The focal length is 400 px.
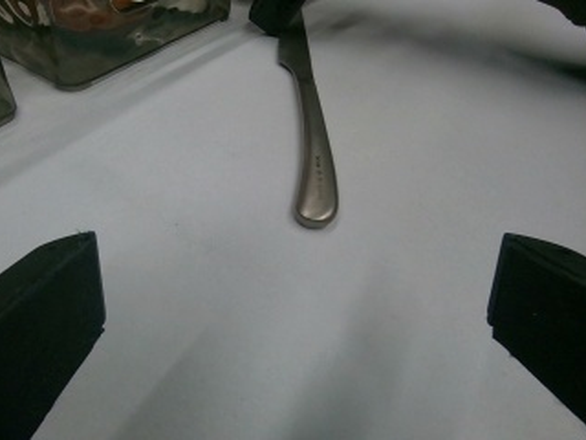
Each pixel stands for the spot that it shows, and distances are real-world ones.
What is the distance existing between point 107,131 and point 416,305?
0.160m

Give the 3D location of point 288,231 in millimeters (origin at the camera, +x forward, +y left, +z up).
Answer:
(168, 2, -5)

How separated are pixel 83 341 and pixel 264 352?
0.067m

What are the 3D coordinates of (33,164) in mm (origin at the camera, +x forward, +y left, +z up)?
(163, 113, 24)

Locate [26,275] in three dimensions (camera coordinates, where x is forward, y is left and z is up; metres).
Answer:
(0.063, 0.045, -0.009)

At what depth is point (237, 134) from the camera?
0.204 m

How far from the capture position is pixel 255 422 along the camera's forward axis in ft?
0.382

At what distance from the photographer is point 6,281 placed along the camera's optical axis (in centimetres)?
6.2

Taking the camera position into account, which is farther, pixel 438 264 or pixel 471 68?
pixel 471 68

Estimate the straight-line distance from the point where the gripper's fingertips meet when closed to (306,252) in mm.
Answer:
50

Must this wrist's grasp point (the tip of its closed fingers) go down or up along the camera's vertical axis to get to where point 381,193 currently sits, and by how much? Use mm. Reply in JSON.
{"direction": "up", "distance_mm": 20}

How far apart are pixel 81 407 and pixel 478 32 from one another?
1.344 ft

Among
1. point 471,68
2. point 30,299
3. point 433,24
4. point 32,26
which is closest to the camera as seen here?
point 30,299

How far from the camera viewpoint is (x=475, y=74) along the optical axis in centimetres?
30.6

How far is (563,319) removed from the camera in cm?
7.5

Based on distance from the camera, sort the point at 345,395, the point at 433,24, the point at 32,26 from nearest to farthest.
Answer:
1. the point at 345,395
2. the point at 32,26
3. the point at 433,24

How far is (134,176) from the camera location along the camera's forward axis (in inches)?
6.71

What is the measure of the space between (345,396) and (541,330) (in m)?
0.067

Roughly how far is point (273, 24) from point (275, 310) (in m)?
0.215

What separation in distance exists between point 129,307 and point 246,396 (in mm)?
49

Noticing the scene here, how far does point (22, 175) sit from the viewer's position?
0.518 feet

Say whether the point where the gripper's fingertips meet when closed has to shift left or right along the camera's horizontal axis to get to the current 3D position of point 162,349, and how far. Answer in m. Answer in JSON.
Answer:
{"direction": "left", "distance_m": 0.042}

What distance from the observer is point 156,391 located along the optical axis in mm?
116

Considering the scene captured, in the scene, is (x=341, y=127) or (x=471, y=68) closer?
(x=341, y=127)

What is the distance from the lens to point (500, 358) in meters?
0.149

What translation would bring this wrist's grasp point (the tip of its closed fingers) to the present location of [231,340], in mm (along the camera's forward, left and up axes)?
(18, 21, -33)

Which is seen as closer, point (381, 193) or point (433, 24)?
point (381, 193)
